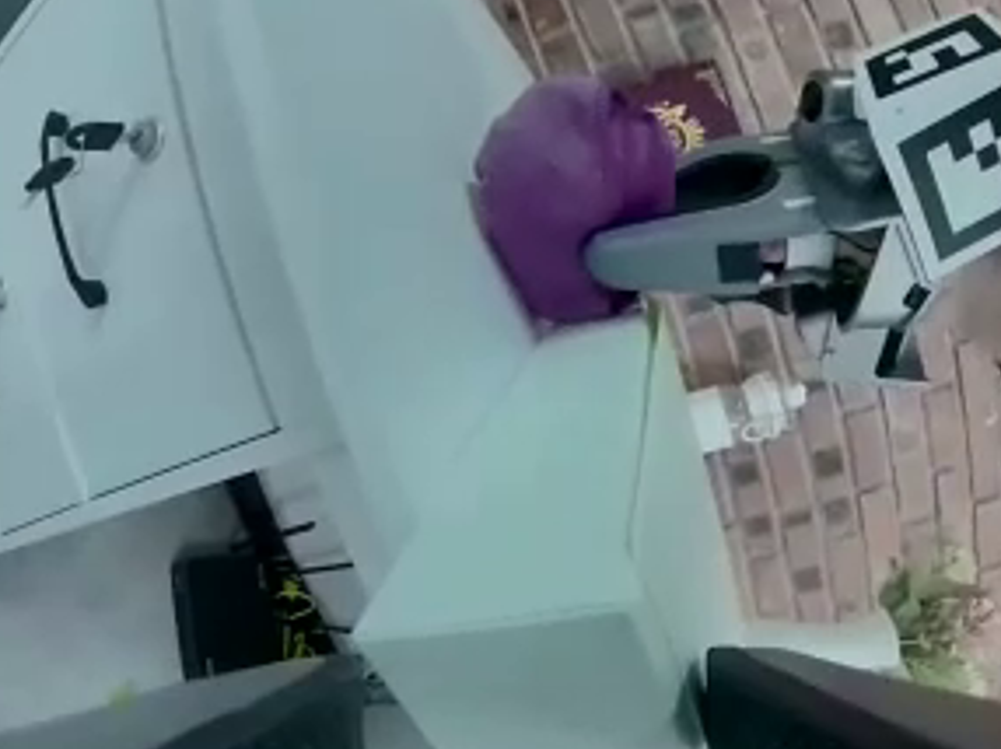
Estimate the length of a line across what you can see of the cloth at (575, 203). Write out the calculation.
Physical size ≈ 8.9 cm
Endpoints: (474, 203), (673, 203)
Size in pixels = 673 - 474 = 199 px
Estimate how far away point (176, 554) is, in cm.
76.6
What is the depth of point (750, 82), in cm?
59.8
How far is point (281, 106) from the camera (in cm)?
12.4
